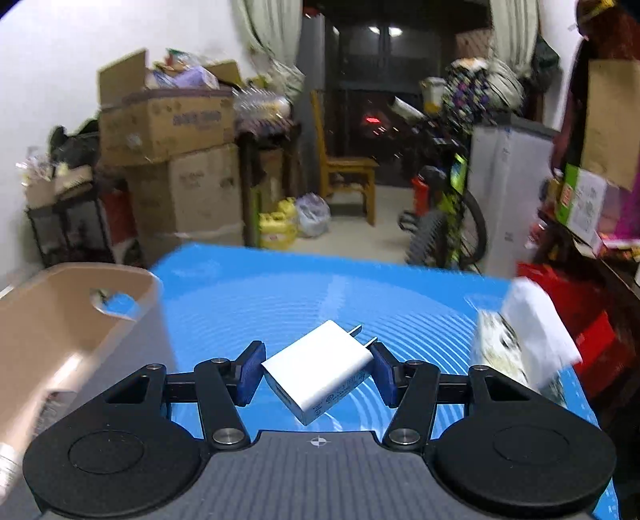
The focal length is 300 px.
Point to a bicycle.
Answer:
[448,224]

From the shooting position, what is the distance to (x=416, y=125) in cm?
108.6

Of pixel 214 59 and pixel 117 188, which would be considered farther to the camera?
pixel 214 59

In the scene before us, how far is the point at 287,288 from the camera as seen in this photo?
1.490 ft

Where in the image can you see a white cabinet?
(508, 192)

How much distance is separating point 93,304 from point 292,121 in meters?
1.64

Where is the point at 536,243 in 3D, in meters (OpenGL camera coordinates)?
(0.940, 0.167, -1.035)

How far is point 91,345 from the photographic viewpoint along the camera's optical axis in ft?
0.96

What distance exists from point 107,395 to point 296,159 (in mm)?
2053

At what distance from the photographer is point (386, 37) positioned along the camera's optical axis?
2.27 metres

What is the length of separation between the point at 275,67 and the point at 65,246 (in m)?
1.56

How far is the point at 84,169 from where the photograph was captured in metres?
0.76

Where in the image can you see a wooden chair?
(348,172)

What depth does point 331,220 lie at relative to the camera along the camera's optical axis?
84.86 inches

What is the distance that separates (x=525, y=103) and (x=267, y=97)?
1693 millimetres

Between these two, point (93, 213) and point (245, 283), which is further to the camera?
point (93, 213)

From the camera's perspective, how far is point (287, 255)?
1.823 ft

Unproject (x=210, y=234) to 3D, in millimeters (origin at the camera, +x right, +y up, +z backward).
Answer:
(-418, 180, -1085)

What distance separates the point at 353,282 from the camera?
0.47m

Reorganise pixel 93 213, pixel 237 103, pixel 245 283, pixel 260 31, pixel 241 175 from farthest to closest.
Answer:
pixel 260 31 > pixel 241 175 > pixel 237 103 > pixel 93 213 > pixel 245 283
